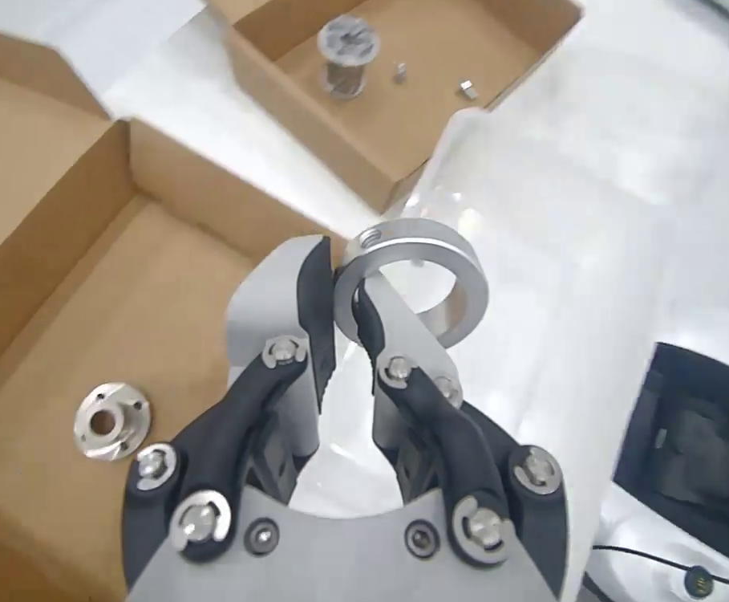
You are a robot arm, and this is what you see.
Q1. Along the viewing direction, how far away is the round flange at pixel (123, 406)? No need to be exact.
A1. 28 centimetres

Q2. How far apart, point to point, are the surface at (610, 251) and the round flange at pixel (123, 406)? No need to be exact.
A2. 46 centimetres

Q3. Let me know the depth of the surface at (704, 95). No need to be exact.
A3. 48 centimetres

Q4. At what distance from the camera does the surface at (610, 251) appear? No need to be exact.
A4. 39 centimetres

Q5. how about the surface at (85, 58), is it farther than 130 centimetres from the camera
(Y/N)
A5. N

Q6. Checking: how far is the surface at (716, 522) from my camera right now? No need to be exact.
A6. 69 centimetres

